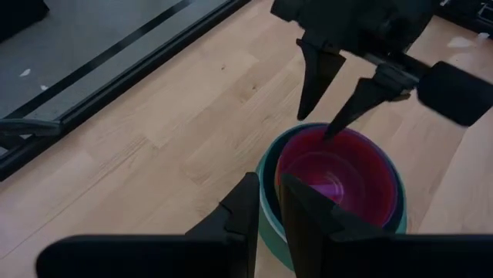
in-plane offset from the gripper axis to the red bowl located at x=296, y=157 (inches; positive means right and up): +1.8, -2.4
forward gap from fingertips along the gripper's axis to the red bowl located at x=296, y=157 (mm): 167
